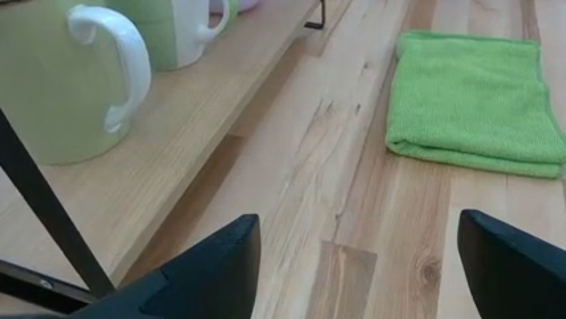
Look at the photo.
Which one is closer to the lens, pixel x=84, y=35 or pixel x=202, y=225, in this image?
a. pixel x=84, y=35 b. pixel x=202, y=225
a. pixel x=84, y=35

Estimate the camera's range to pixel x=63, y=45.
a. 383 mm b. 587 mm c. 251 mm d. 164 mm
c. 251 mm

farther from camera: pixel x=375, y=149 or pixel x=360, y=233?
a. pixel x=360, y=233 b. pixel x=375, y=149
b. pixel x=375, y=149

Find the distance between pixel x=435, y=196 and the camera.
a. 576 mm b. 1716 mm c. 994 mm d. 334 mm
d. 334 mm

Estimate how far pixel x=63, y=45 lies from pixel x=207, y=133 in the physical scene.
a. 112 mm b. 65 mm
a. 112 mm

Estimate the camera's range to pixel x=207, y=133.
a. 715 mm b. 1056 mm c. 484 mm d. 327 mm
d. 327 mm

